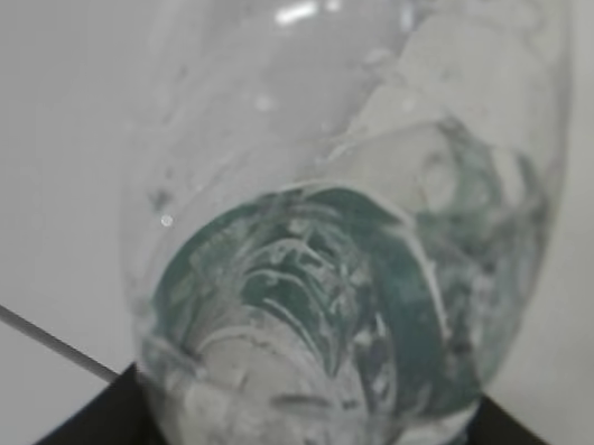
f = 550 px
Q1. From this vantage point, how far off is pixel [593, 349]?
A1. 208 mm

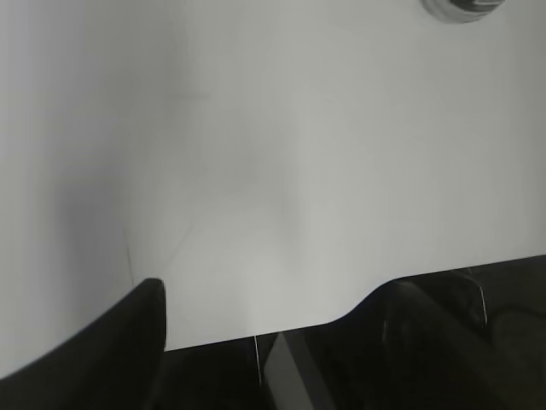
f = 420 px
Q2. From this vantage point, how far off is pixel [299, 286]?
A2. 311 mm

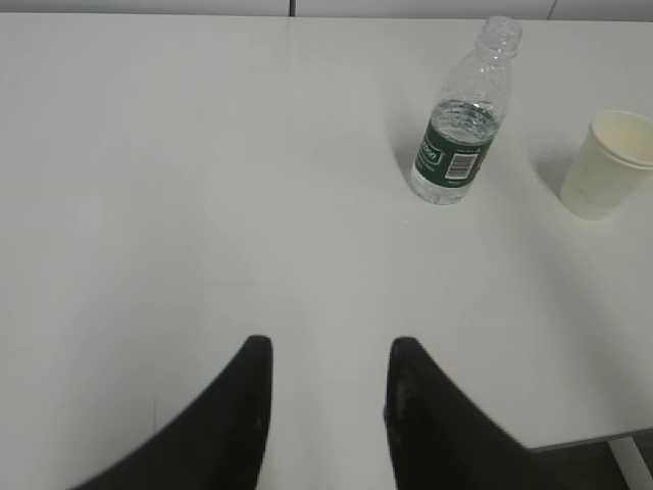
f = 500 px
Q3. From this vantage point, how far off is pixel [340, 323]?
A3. 397 mm

